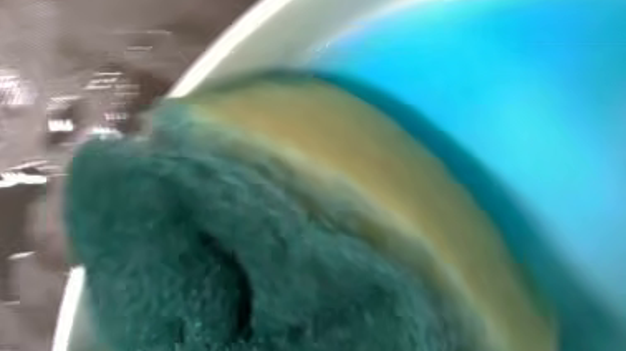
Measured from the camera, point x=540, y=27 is 3.6 inches away.
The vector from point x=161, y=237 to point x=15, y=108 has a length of 1.6 inches.
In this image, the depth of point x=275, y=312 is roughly 3.4 inches.
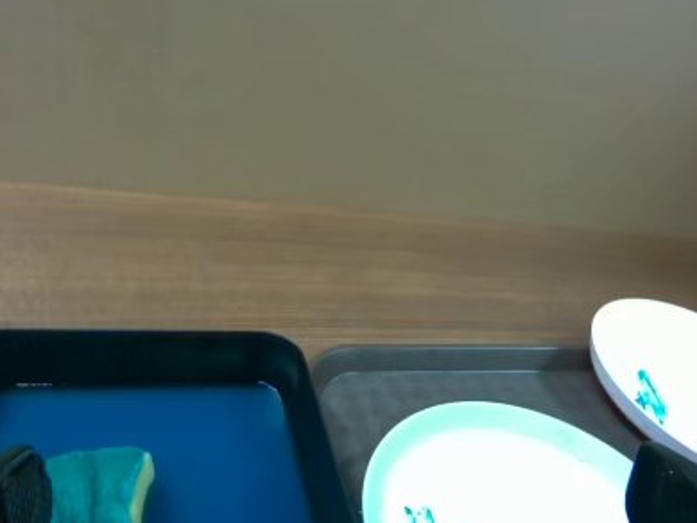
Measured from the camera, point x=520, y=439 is 14.1 inches away.
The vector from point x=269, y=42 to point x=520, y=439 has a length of 16.2 inches.
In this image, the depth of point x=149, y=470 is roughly 10.5 inches.
